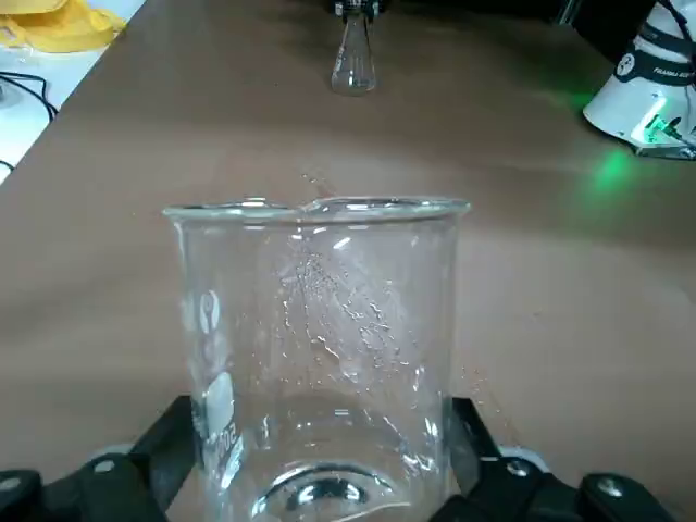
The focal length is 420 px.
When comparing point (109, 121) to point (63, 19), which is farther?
point (63, 19)

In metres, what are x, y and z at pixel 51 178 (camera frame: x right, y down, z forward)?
(-0.382, -0.113, 0.536)

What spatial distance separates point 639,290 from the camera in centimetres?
53.5

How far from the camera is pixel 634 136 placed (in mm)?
782

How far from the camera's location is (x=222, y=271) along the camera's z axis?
0.213 metres

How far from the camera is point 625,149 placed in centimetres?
79.3

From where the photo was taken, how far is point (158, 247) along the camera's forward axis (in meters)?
0.482

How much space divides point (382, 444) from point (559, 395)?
0.281 metres

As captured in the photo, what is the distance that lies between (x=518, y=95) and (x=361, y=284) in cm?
81.5

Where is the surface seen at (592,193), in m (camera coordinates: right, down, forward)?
(0.390, -0.119, 0.676)

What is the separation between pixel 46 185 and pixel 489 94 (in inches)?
31.76

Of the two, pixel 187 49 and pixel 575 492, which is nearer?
pixel 575 492

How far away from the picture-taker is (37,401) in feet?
1.152

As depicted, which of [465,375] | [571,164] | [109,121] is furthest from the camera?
[571,164]

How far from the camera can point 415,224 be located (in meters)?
0.298

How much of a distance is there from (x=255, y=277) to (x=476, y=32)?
47.13 inches

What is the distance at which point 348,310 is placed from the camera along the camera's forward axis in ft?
0.855

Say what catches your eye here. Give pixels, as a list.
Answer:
- beaker [318,360]
